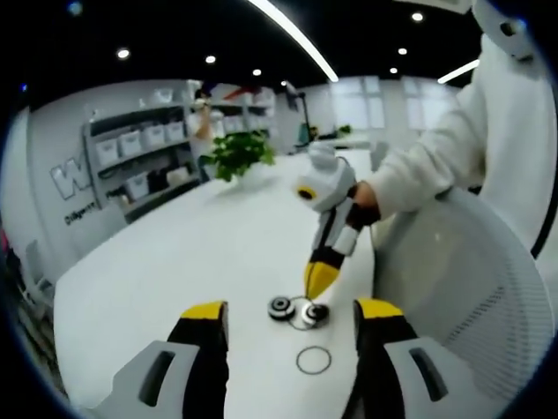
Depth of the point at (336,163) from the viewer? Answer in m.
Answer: 0.23
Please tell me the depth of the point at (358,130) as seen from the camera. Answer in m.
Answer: 4.37
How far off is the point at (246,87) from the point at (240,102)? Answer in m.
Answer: 0.85
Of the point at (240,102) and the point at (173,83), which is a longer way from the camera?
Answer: point at (240,102)
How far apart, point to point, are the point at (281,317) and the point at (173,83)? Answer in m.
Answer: 3.61
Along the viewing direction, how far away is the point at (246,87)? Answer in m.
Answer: 3.66
